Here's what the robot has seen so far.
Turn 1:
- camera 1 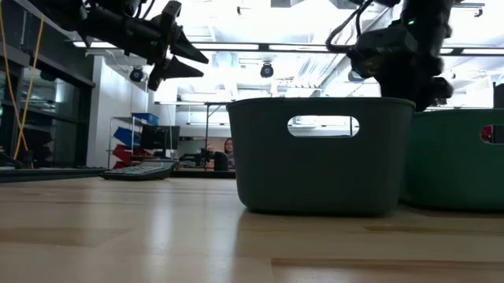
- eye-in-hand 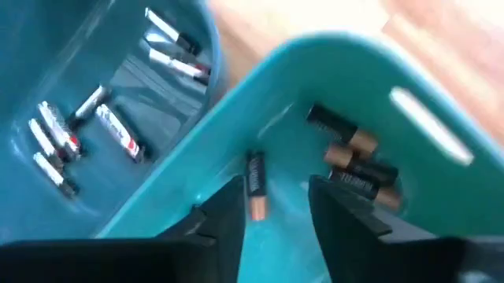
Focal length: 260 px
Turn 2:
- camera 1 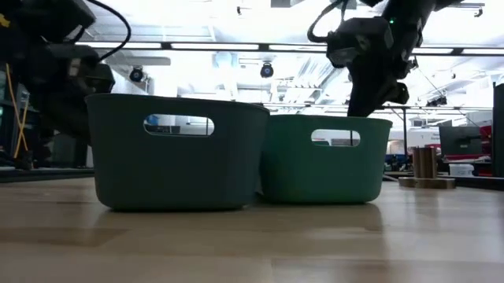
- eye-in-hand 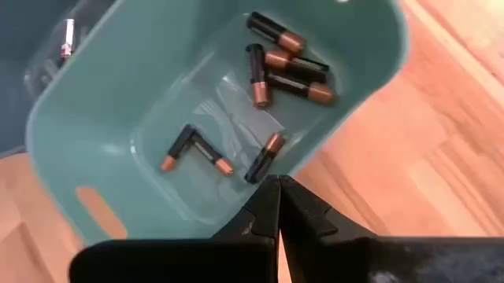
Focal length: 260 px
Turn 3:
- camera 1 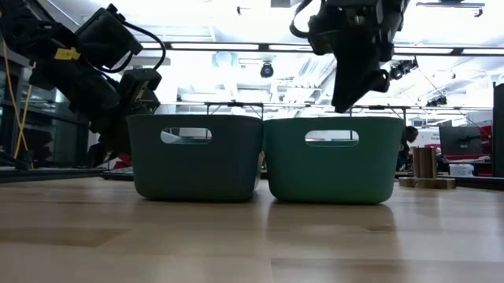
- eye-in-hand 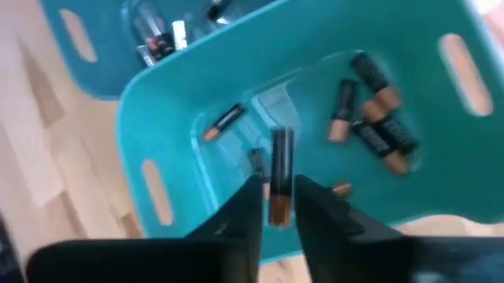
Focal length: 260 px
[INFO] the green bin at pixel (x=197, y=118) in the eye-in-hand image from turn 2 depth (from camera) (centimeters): 21.9
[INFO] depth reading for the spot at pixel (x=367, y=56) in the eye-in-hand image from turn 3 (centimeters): 19.6
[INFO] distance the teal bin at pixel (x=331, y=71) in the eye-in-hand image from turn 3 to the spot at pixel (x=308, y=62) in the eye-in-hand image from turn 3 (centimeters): 2.0
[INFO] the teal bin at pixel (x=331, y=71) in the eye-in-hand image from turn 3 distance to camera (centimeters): 20.7
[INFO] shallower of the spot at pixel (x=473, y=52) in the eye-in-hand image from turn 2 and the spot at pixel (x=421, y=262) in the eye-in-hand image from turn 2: spot at pixel (x=421, y=262) in the eye-in-hand image from turn 2
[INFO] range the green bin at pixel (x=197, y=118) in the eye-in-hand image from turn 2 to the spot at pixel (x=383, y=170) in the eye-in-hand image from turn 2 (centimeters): 15.4
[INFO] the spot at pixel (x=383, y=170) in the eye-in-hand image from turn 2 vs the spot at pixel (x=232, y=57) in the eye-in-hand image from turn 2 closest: spot at pixel (x=383, y=170) in the eye-in-hand image from turn 2
